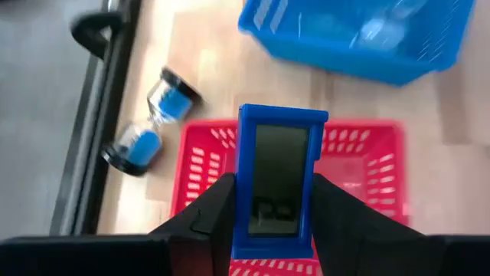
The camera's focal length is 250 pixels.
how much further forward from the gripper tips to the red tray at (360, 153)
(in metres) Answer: 0.143 m
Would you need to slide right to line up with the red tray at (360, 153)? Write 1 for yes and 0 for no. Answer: 1
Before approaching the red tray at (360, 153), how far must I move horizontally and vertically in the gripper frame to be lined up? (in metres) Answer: right: 0.108 m, then down: 0.047 m
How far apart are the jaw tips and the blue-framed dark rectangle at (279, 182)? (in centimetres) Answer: 0.6 cm
